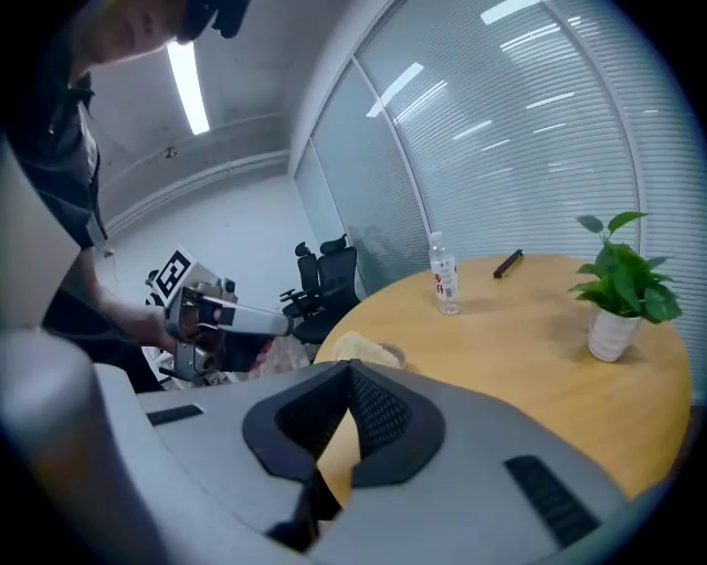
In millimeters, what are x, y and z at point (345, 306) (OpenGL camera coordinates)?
(-64, -221, -1379)

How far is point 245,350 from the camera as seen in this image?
0.564 ft

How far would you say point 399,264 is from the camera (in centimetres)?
140.6

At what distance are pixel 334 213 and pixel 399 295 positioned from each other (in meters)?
1.643

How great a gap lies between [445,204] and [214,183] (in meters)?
3.422

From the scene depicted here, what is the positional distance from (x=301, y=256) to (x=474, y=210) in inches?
84.33

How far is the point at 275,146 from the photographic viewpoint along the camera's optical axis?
2.261 m

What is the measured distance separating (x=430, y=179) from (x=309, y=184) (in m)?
1.936

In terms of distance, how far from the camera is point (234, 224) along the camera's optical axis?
2364mm

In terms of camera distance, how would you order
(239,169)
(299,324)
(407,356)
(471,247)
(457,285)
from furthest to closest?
(239,169)
(299,324)
(471,247)
(457,285)
(407,356)

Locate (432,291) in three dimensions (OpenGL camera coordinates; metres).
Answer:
(0.302, -0.046, -0.596)

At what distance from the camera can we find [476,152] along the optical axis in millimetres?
560

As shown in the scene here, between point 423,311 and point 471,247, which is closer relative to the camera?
point 423,311

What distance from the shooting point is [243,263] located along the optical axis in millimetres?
2460

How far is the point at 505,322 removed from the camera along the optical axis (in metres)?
0.301

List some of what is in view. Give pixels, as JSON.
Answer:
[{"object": "potted plant", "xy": [619, 285]}, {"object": "black pen", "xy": [508, 263]}, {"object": "yellowish sponge", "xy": [361, 351]}]

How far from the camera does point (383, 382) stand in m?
0.076

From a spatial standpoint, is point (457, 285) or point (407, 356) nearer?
point (407, 356)
